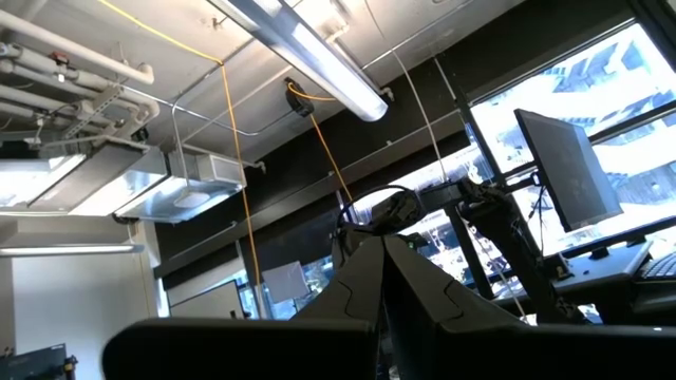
The camera is separated from point (x=99, y=118) by 7.4 ft.
The distance from the camera to point (x=321, y=105) is 10.1 ft.
In this image, the depth of point (x=392, y=221) is roughly 1.6 ft.
The distance between the lens and point (x=518, y=88) is 9.3 ft.
The picture puts point (x=407, y=93) at a depth of 9.9 ft.
The distance between the camera and point (x=32, y=261) comes out to 10.2 ft.
